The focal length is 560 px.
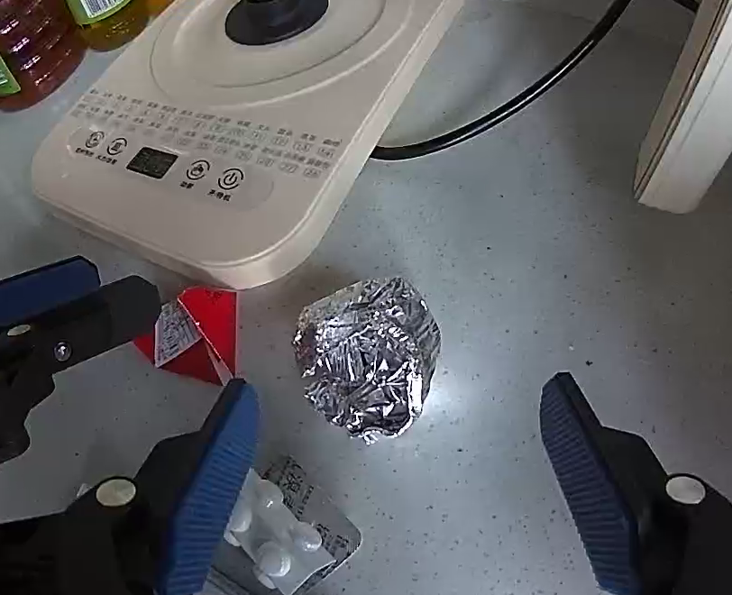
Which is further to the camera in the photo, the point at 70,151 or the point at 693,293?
the point at 70,151

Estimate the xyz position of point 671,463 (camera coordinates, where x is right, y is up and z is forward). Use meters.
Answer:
(0.100, -0.058, 0.158)

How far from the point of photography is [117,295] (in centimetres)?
16.7

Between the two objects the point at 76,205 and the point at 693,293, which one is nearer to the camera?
the point at 693,293

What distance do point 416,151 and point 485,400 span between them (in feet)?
0.345

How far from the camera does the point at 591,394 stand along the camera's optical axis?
175 mm

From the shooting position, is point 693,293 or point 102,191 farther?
point 102,191

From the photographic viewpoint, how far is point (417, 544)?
0.537 feet

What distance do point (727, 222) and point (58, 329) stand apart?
0.246 meters

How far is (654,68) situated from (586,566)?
0.767ft

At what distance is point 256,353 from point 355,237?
6.0 centimetres

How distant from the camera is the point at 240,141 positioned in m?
0.218

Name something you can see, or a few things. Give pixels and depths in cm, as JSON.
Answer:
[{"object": "crumpled foil ball", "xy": [370, 357], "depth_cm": 15.7}, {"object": "counter", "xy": [535, 253], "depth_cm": 20.3}]

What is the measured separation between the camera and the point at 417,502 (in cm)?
17.0

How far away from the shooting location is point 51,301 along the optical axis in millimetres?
181

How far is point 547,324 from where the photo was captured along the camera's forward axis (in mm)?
190

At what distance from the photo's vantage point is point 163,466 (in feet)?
0.281

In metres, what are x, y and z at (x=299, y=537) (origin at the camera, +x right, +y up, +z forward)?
(-0.020, -0.070, 0.151)
